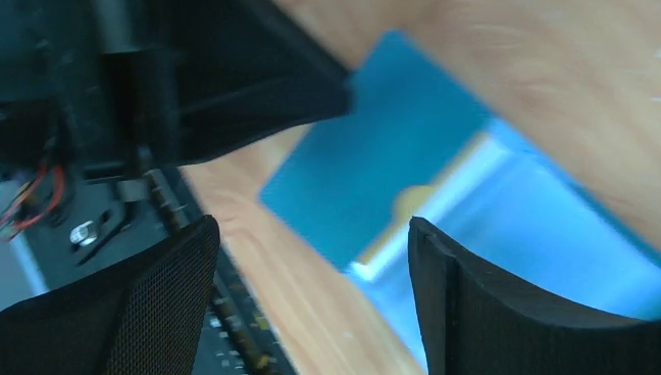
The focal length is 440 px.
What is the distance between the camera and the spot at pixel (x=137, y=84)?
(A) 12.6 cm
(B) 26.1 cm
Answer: (A) 12.6 cm
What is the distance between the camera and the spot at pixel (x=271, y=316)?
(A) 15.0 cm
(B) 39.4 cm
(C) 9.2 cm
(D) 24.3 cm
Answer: (D) 24.3 cm
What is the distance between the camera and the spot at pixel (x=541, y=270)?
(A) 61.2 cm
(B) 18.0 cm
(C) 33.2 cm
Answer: (B) 18.0 cm
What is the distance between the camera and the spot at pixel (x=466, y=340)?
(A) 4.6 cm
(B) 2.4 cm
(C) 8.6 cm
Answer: (C) 8.6 cm
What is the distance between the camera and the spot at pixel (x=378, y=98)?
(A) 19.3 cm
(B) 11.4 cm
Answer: (A) 19.3 cm
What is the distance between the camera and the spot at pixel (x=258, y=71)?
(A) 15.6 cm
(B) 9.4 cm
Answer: (A) 15.6 cm
